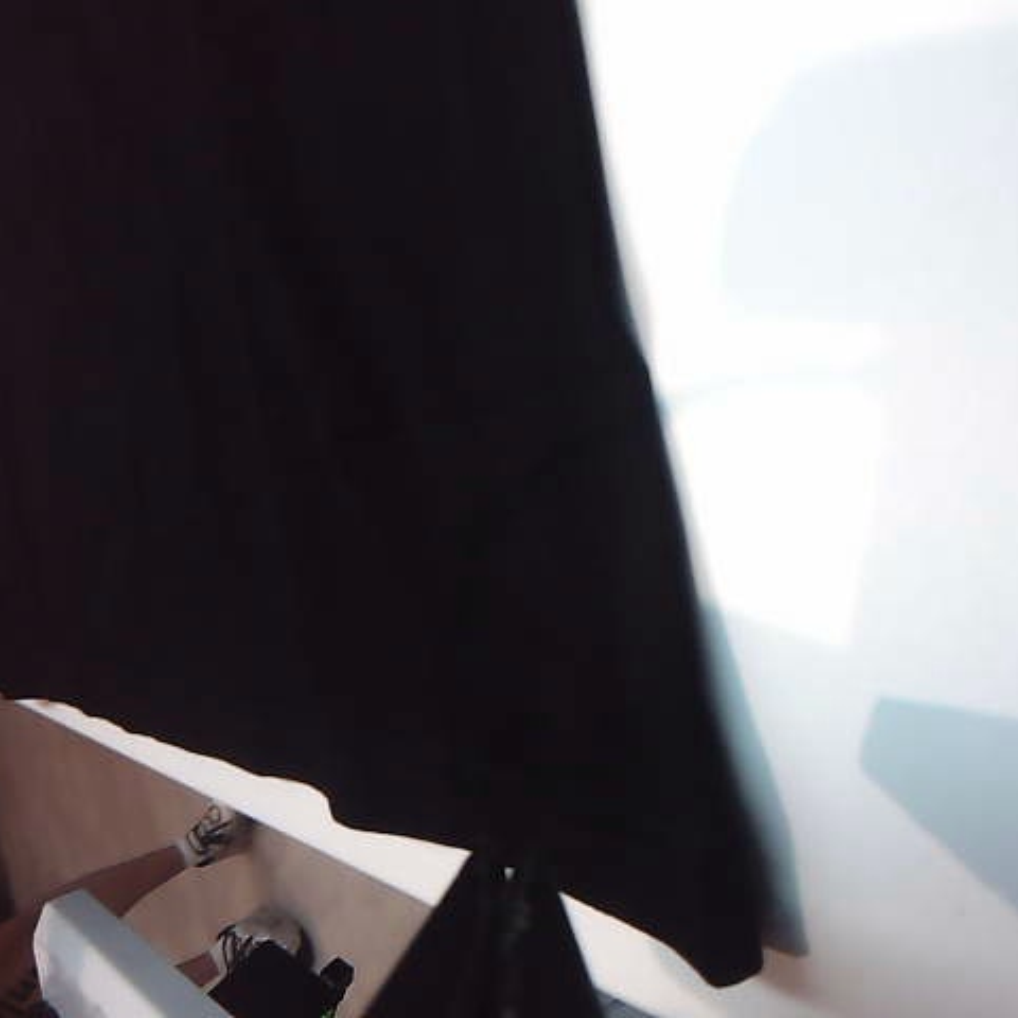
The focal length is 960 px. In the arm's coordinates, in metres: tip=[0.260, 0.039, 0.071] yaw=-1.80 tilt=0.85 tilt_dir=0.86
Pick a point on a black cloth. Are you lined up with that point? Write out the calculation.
Black cloth: pixel (306, 493)
Going straight down, the gripper lands at: (799, 739)
Error right in the picture ≈ -0.126 m
Error up in the picture ≈ 0.016 m
Picture right, in the arm's axes = (cos(yaw), sin(yaw)) = (cos(-1.80), sin(-1.80)) = (-0.227, -0.974)
Picture up, in the arm's axes = (-sin(yaw), cos(yaw)) = (0.974, -0.227)
Move = error right × picture right + error up × picture up = -0.126 × (-0.227, -0.974) + 0.016 × (0.974, -0.227) = (0.044, 0.119) m
Target = tip + move = (0.260, 0.039) + (0.044, 0.119) = (0.304, 0.158) m
Distance to move = √(0.044² + 0.119²) = 0.127 m
Lined up (within 0.02 m)? 0.127 ≥ 0.02, so no
